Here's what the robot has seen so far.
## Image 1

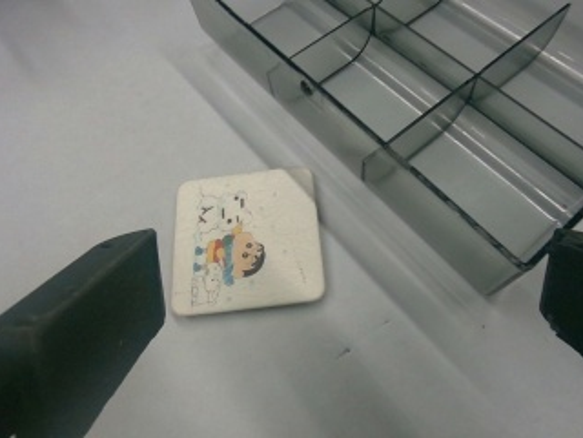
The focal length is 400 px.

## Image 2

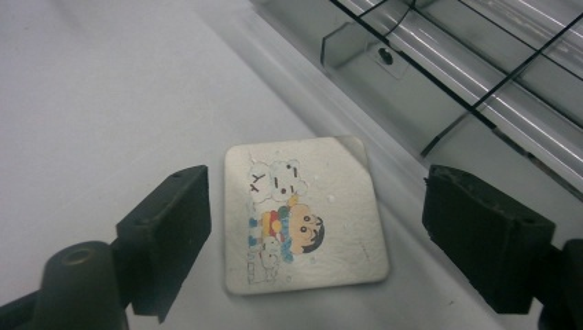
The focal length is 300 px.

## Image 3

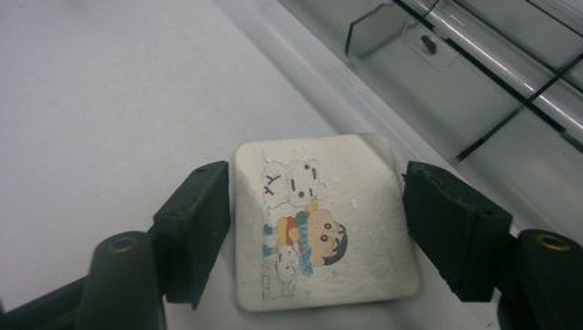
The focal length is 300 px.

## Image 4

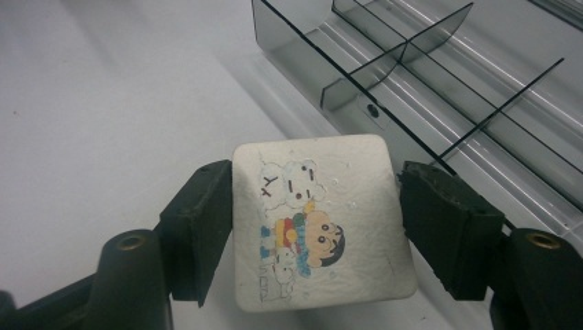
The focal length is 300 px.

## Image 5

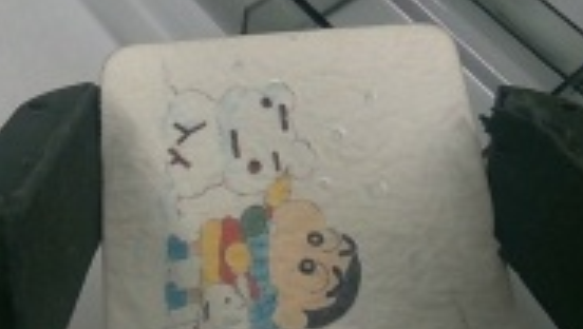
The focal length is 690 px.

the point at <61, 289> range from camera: 77 mm
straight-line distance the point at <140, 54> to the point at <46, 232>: 33 mm
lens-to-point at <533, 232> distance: 85 mm
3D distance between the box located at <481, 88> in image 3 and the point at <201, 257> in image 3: 129 mm
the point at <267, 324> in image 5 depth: 86 mm
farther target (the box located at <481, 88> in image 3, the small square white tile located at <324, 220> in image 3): the box
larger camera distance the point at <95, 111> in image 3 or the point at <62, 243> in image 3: the point at <95, 111> in image 3
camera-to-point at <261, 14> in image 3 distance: 146 mm
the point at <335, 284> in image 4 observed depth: 82 mm
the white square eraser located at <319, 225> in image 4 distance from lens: 88 mm
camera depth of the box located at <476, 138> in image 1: 168 mm
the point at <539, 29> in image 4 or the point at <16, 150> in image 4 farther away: the point at <539, 29> in image 4
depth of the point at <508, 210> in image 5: 90 mm
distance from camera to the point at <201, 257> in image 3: 70 mm
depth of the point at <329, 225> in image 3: 87 mm
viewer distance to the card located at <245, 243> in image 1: 156 mm
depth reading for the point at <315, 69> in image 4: 141 mm
